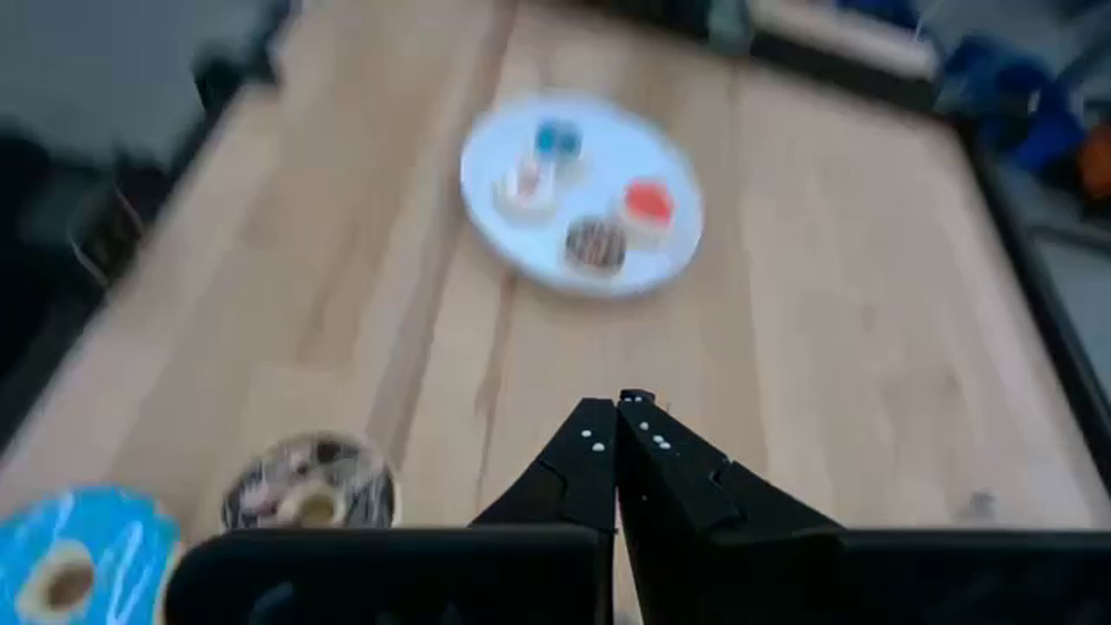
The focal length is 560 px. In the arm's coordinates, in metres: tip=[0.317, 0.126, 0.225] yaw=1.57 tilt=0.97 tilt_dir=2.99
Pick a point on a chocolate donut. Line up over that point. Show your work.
Chocolate donut: pixel (311, 486)
Spot straight below the gripper: (488, 588)
Offset right in the image ≈ -0.091 m
Offset up in the image ≈ 0.037 m
Image right, in the arm's axes = (cos(yaw), sin(yaw)) = (cos(1.57), sin(1.57)) = (0.001, 1.000)
Image up, in the arm's axes = (-sin(yaw), cos(yaw)) = (-1.000, 0.001)
Move = offset right × image right + offset up × image up = -0.091 × (0.001, 1.000) + 0.037 × (-1.000, 0.001) = (-0.037, -0.091) m
Goal = tip + move = (0.317, 0.126) + (-0.037, -0.091) = (0.280, 0.035) m
Distance to move = √((-0.037)² + (-0.091)²) = 0.098 m
Already lined up (within 0.02 m)? 0.098 ≥ 0.02, so no
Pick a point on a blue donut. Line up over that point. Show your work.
Blue donut: pixel (72, 556)
Spot straight below the gripper: (488, 588)
Offset right in the image ≈ -0.179 m
Offset up in the image ≈ 0.002 m
Image right, in the arm's axes = (cos(yaw), sin(yaw)) = (cos(1.57), sin(1.57)) = (0.001, 1.000)
Image up, in the arm's axes = (-sin(yaw), cos(yaw)) = (-1.000, 0.001)
Move = offset right × image right + offset up × image up = -0.179 × (0.001, 1.000) + 0.002 × (-1.000, 0.001) = (-0.002, -0.179) m
Goal = tip + move = (0.317, 0.126) + (-0.002, -0.179) = (0.315, -0.053) m
Distance to move = √((-0.002)² + (-0.179)²) = 0.179 m
Already lined up (within 0.02 m)? 0.179 ≥ 0.02, so no
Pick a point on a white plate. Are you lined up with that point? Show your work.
White plate: pixel (582, 191)
Spot straight below the gripper: (488, 588)
Offset right in the image ≈ 0.053 m
Offset up in the image ≈ 0.285 m
Image right, in the arm's axes = (cos(yaw), sin(yaw)) = (cos(1.57), sin(1.57)) = (0.001, 1.000)
Image up, in the arm's axes = (-sin(yaw), cos(yaw)) = (-1.000, 0.001)
Move = offset right × image right + offset up × image up = 0.053 × (0.001, 1.000) + 0.285 × (-1.000, 0.001) = (-0.285, 0.053) m
Goal = tip + move = (0.317, 0.126) + (-0.285, 0.053) = (0.032, 0.179) m
Distance to move = √((-0.285)² + 0.053²) = 0.290 m
Lined up (within 0.02 m)? 0.290 ≥ 0.02, so no
